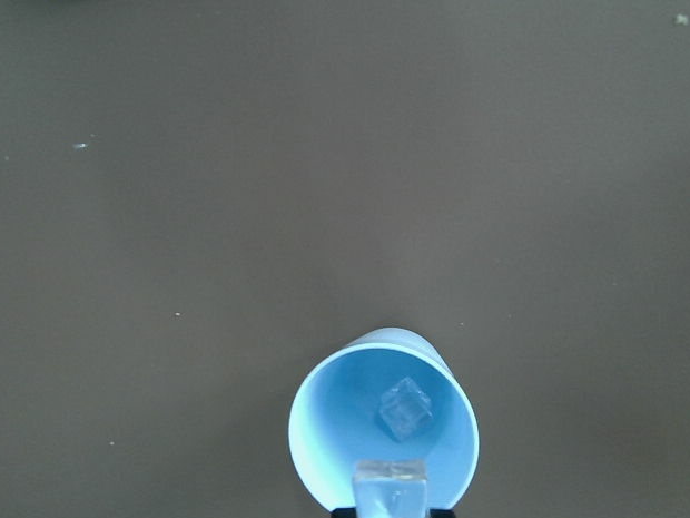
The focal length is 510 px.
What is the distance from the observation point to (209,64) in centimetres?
29.3

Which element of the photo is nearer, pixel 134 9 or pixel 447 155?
pixel 447 155

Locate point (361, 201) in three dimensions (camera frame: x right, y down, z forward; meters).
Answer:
(0.009, -0.032, 0.284)

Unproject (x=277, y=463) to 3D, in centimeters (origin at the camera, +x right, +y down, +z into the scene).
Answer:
(-4.0, 12.1, 30.4)

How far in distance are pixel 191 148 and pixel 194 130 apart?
0.010 meters

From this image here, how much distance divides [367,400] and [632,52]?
0.228 m

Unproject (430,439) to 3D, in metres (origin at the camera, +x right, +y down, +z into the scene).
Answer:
(0.043, 0.091, 0.260)

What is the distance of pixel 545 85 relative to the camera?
26.4 centimetres

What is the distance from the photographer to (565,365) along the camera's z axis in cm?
27.3

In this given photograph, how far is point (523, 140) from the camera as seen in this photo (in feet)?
0.879

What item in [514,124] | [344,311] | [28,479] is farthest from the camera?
[28,479]

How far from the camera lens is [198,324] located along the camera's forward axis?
1.003 feet

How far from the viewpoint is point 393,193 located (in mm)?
281

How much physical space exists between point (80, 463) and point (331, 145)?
0.253 meters

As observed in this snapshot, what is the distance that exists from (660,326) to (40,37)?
1.271ft

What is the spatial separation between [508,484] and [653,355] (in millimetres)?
103

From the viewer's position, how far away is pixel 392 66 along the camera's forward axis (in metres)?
0.276

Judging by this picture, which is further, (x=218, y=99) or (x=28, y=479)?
(x=28, y=479)

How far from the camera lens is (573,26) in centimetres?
26.0

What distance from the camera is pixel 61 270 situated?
31.8 centimetres

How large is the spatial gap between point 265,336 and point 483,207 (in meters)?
0.143

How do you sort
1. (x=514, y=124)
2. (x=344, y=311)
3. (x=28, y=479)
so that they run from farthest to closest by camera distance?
1. (x=28, y=479)
2. (x=344, y=311)
3. (x=514, y=124)

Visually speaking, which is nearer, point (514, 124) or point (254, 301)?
point (514, 124)
